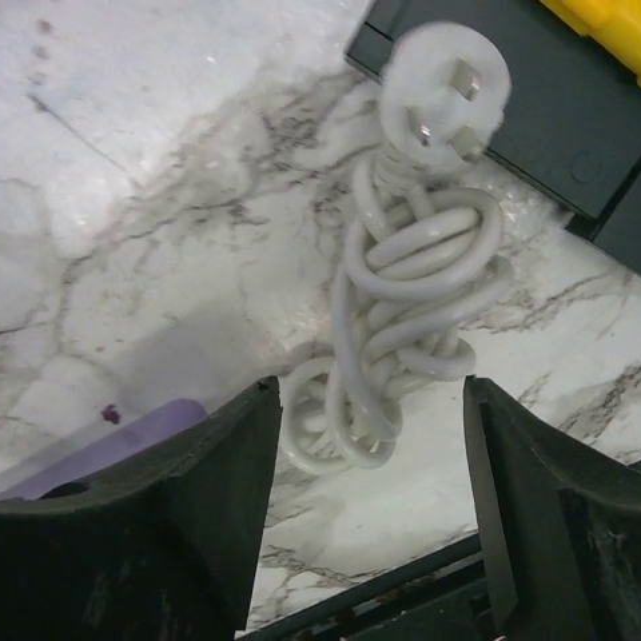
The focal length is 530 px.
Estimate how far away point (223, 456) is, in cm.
10.0
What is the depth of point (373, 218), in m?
0.17
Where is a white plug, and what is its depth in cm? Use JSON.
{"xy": [446, 76], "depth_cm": 13.1}
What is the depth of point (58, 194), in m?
0.19
